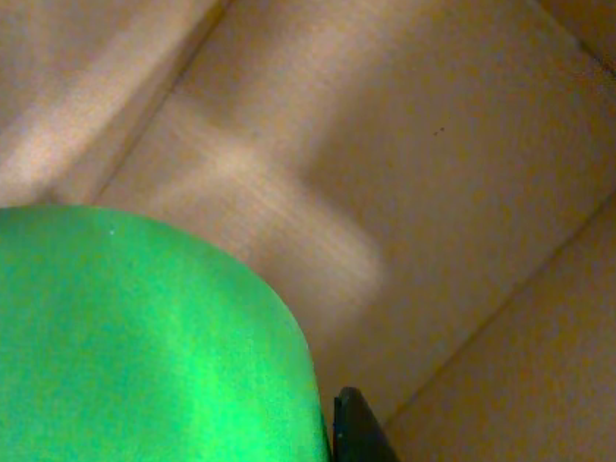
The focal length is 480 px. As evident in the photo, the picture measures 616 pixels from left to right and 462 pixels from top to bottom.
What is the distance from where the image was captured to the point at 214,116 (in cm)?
15.1

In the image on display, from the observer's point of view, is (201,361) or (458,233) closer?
(201,361)

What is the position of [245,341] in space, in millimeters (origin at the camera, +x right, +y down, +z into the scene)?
(-9, 16, 71)

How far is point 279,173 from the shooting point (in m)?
0.155

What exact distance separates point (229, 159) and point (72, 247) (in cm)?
9.1

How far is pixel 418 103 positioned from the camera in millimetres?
147

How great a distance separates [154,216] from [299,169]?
0.051 meters

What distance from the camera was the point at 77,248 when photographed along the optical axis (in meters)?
0.067

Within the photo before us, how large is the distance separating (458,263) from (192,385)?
4.74 inches

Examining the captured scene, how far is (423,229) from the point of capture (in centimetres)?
15.8

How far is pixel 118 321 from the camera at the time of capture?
60 mm

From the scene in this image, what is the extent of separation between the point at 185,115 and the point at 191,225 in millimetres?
36

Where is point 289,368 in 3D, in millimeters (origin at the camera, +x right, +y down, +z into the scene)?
(-3, 22, 77)

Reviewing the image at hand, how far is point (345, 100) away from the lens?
14.8 centimetres

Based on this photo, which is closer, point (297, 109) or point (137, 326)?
point (137, 326)

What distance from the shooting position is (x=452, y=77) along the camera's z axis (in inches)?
5.70

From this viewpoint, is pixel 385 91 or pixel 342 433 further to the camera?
pixel 385 91

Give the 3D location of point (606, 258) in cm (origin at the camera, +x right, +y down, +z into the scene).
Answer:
(8.8, 0.8, 13.8)

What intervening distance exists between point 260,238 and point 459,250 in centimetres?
6.7

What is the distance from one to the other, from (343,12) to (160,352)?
0.118m

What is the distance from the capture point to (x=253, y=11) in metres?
0.143
